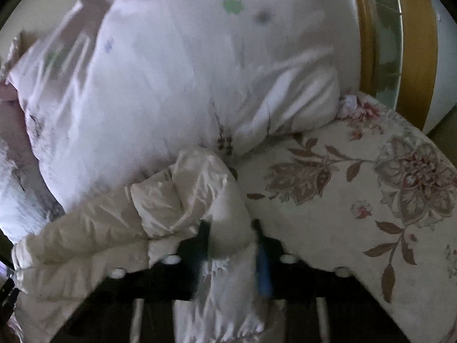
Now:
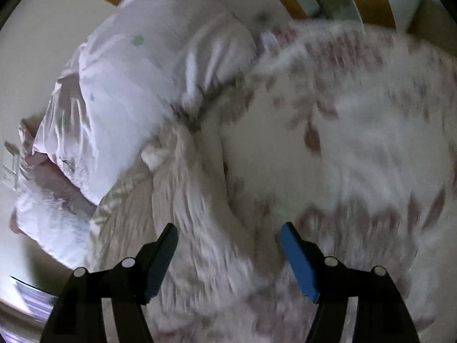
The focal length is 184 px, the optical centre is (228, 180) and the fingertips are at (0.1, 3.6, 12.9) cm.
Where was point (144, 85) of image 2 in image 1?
[203, 74]
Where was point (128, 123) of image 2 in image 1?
[142, 117]
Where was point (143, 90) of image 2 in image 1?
[197, 81]
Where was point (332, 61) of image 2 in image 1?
[415, 184]
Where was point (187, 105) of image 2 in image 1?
[240, 137]
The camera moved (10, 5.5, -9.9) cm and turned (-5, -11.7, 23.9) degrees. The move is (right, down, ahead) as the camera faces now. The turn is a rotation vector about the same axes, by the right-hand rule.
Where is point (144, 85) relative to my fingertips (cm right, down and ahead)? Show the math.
In image 1: (203, 74)
Lens distortion: too large to triangulate
Depth by eye ≈ 23.9 cm
Right of the camera ≈ -13.3 cm
Down from the camera ≈ -14.9 cm
Offset = (right, down, depth) - fingertips = (-13.3, -14.9, 23.9) - (0.1, 3.6, 12.9) = (-13.4, -18.5, 11.0) cm
Would the fingertips close on that exact spot? no
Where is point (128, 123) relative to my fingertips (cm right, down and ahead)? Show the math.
In image 1: (142, 117)
Lens distortion: too large to triangulate
Depth by eye ≈ 26.9 cm
Right of the camera ≈ -17.2 cm
Down from the camera ≈ -9.6 cm
Offset = (right, down, depth) - fingertips = (-17.2, -9.6, 26.9) - (0.1, 3.6, 12.9) = (-17.3, -13.2, 14.0) cm
Would the fingertips close on that exact spot? no
